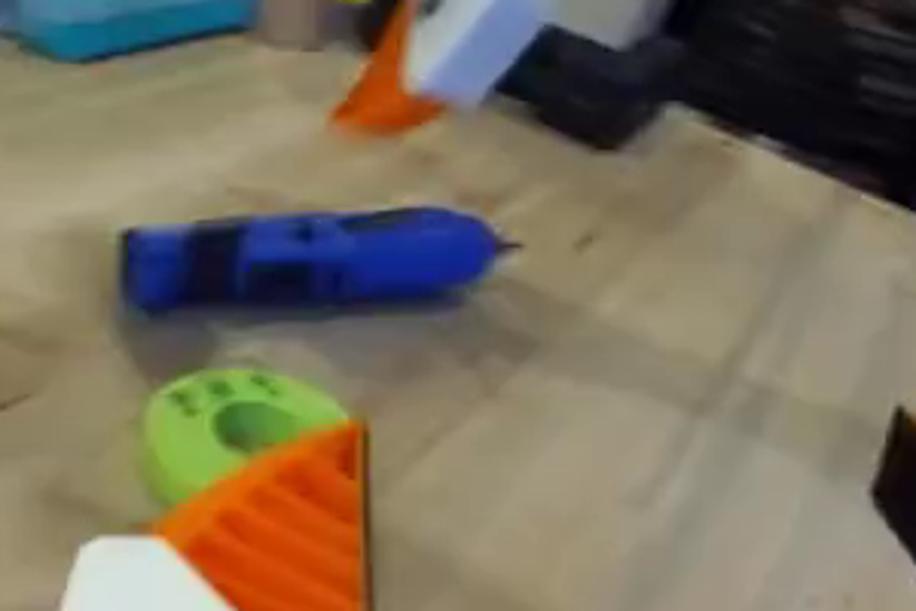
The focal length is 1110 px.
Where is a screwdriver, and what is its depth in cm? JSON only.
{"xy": [306, 258], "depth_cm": 52.2}
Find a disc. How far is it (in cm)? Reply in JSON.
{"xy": [242, 429], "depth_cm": 44.3}
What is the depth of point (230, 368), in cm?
49.3
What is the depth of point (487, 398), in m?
0.527
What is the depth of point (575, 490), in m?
0.486
